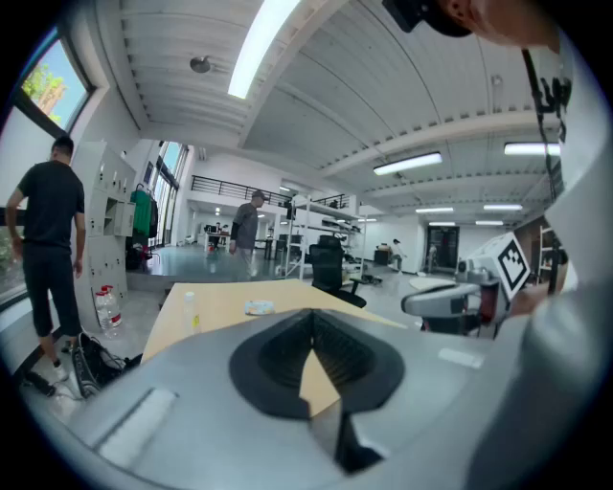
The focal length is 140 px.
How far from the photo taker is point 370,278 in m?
4.030

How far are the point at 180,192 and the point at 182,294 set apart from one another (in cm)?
574.6

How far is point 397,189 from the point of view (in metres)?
3.378

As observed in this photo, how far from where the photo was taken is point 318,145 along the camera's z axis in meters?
2.288

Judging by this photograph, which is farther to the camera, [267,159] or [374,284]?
[374,284]

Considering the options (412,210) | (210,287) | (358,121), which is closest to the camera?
(210,287)

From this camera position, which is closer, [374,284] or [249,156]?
[249,156]

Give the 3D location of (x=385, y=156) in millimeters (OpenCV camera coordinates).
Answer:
(1293, -1399, 1999)

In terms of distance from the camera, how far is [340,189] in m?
3.674

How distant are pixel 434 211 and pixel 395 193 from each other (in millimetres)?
1447

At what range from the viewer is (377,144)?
194.7cm

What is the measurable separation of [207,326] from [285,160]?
299.3 centimetres

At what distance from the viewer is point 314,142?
2.183m

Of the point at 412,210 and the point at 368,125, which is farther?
the point at 412,210

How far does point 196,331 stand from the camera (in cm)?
35.5

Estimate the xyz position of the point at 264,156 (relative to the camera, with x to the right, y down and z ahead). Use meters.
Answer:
(-0.785, -1.605, 2.437)

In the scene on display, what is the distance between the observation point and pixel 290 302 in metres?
0.794

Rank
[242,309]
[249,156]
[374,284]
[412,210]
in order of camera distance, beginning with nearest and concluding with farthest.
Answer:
[242,309]
[249,156]
[374,284]
[412,210]

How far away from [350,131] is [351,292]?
2.226 m

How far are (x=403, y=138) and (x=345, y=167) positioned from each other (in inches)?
47.51

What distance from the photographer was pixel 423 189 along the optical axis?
9.563 feet

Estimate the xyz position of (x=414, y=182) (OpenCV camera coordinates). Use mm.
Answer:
(2646, -1461, 2931)

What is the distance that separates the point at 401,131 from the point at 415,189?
2.040m
